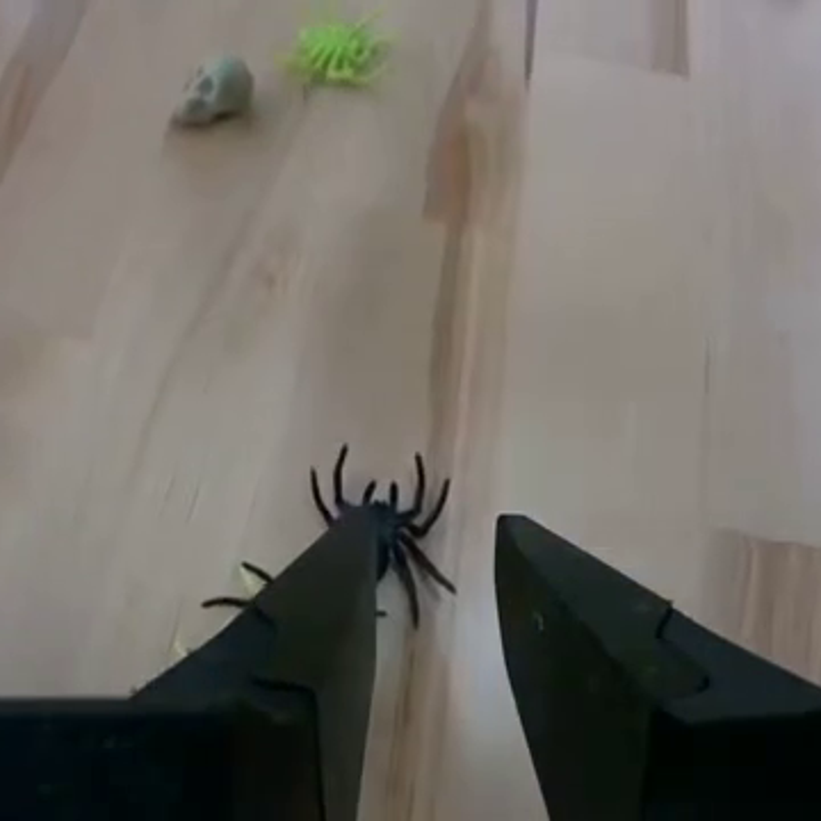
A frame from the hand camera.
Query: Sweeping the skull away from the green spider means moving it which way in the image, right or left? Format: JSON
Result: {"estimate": "left"}
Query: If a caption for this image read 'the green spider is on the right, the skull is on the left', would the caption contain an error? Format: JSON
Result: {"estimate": "no"}
